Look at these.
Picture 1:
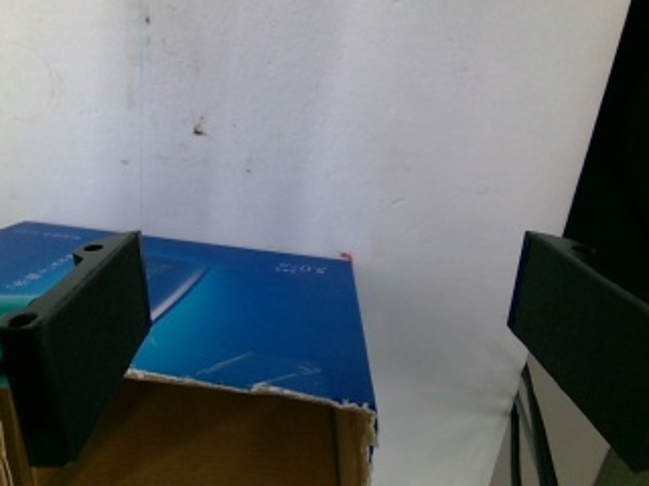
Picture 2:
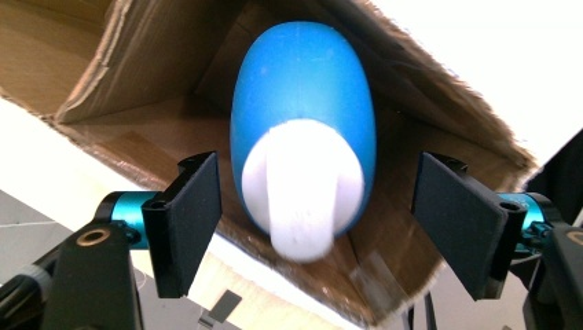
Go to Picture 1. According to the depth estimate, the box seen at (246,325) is 8.1in from the camera.
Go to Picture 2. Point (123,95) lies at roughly 5.2in from the camera.
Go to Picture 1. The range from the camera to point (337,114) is 11.4in.
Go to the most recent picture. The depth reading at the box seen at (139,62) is 5.0in.
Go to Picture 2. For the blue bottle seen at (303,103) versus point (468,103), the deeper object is point (468,103).
